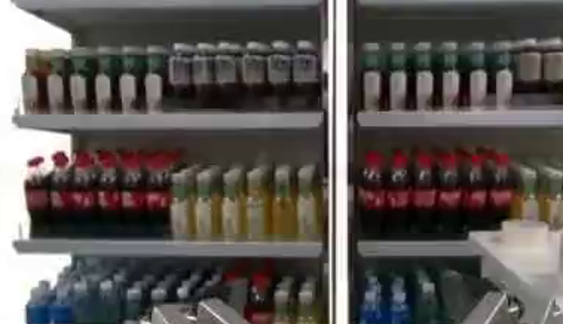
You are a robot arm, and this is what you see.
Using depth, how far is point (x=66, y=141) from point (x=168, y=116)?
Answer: 0.86 meters
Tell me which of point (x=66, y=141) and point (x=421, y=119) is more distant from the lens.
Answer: point (x=66, y=141)
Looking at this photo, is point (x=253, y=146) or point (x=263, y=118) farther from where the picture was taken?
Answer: point (x=253, y=146)
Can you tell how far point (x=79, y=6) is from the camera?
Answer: 1.48 meters
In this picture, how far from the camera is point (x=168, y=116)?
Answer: 1.40 meters
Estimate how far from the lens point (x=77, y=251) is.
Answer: 1.44 meters
